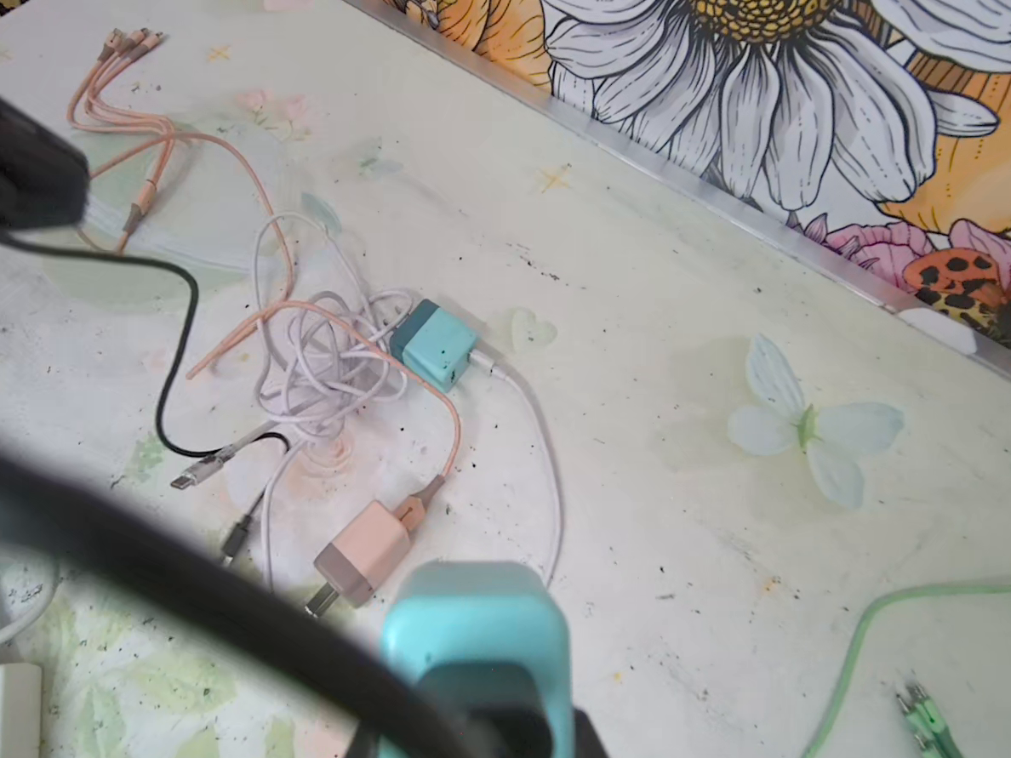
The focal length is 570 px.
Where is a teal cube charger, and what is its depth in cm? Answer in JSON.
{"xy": [432, 341], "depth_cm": 36.4}
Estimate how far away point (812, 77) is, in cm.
37.7
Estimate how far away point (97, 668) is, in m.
0.312
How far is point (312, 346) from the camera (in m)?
0.394
